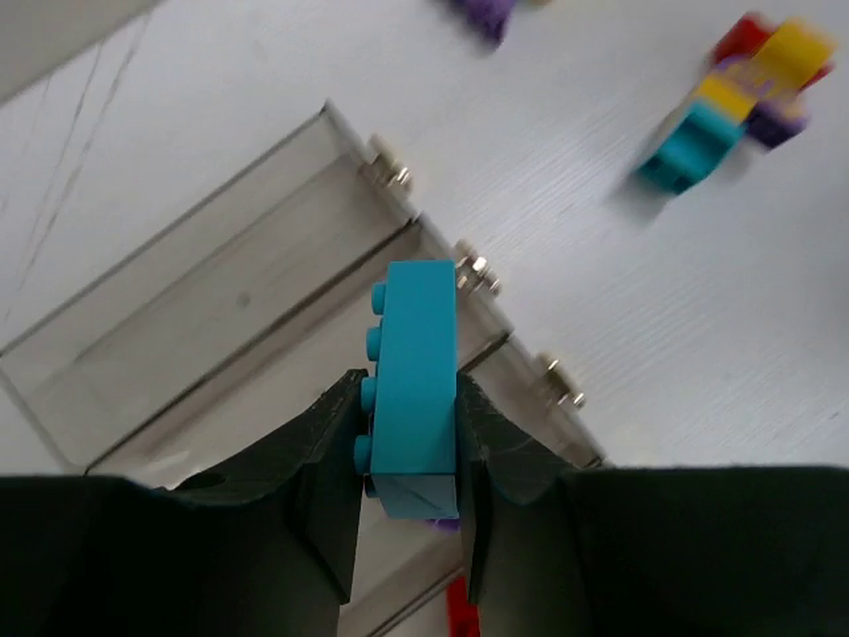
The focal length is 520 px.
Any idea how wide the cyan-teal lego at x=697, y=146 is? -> about 3.0 cm
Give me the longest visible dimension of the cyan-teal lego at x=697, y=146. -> about 5.2 cm
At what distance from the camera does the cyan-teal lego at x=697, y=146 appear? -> about 28.6 cm
